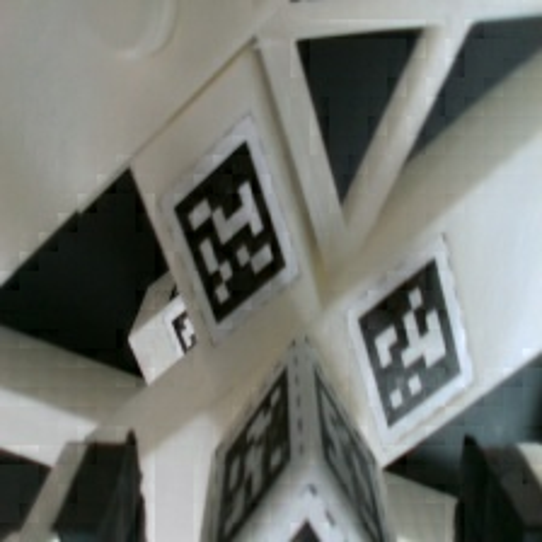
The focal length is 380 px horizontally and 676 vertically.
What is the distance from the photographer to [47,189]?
0.294 feet

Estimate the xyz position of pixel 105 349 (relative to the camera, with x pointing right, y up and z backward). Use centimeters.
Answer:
(-9.2, -2.5, -20.8)

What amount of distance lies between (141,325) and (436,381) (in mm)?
129

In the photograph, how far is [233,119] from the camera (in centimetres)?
8.6

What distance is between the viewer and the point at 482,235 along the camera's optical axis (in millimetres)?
91

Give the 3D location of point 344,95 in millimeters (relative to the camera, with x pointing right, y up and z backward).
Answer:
(33, 45, -180)

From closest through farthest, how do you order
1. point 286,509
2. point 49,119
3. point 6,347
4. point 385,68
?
point 286,509
point 49,119
point 385,68
point 6,347

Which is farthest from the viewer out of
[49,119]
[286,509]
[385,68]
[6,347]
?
[6,347]

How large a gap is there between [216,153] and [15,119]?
4.5 centimetres

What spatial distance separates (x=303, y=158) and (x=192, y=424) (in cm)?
4.9

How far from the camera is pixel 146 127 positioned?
86 mm

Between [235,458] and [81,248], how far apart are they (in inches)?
5.74

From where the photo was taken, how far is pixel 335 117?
0.598 feet

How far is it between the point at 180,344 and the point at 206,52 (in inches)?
4.16

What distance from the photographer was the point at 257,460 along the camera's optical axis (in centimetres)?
7.8

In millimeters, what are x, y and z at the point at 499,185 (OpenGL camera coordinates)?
(52, 11, -88)

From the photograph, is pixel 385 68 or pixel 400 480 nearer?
pixel 385 68

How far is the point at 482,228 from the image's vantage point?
0.296ft

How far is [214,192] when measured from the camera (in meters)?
0.09

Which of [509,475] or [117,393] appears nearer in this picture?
[509,475]

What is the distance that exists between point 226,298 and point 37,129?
0.05 meters

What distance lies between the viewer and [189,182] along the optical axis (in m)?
0.09

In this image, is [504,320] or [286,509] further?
[504,320]
